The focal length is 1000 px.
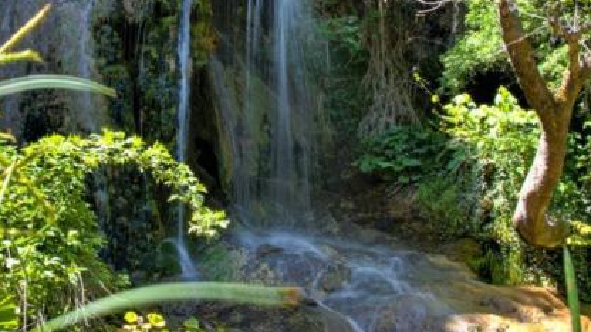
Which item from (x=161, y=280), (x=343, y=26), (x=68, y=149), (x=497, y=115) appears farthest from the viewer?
(x=343, y=26)

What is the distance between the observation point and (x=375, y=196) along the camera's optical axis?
14.8 meters

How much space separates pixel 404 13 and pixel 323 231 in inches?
170

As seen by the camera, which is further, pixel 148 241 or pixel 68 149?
pixel 148 241

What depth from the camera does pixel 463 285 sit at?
11.4 metres

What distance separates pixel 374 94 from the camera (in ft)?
51.0

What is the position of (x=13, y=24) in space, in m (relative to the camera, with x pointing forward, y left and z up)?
(12.01, 3.44, 1.72)

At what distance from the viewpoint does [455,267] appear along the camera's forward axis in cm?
1227

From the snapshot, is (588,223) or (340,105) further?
(340,105)

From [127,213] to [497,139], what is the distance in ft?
15.8

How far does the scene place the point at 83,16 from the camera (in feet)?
39.7

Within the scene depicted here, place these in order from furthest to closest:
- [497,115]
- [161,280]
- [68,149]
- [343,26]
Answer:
1. [343,26]
2. [497,115]
3. [161,280]
4. [68,149]

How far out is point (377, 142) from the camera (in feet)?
49.0

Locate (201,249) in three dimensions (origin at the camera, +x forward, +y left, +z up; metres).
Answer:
(11.71, 1.11, -0.97)

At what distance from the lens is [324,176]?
15005 millimetres

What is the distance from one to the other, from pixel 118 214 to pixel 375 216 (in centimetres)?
463

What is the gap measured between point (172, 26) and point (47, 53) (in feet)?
5.05

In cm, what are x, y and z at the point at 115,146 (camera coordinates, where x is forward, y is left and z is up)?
(704, 127, 14)

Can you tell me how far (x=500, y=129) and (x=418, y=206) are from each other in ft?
5.95

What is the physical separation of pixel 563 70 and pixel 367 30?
3.79 meters

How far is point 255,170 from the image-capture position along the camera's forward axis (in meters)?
14.0

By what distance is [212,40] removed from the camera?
503 inches

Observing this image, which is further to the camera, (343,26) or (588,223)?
(343,26)
